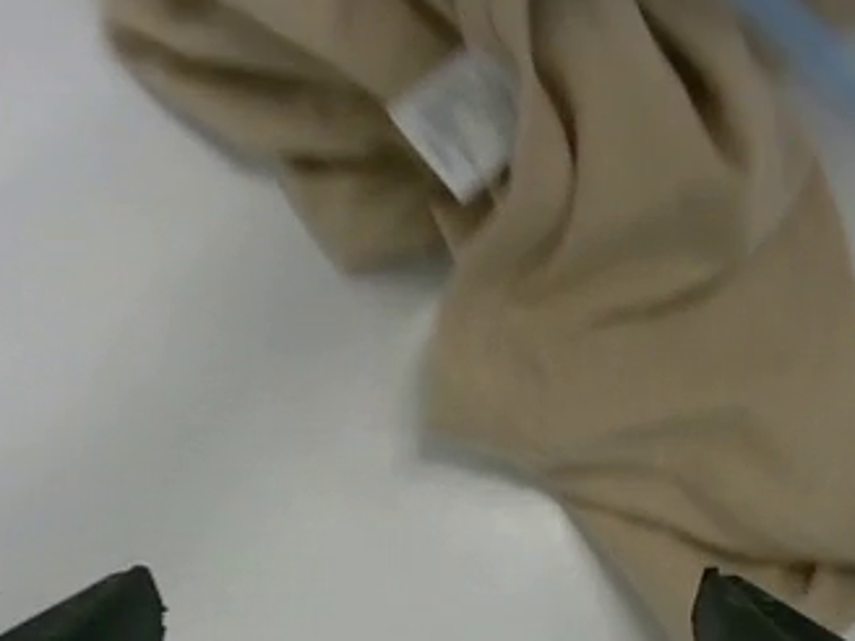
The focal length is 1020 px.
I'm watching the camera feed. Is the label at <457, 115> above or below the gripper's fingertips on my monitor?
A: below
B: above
B: above
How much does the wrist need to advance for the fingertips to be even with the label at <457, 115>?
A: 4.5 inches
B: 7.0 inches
B: 7.0 inches
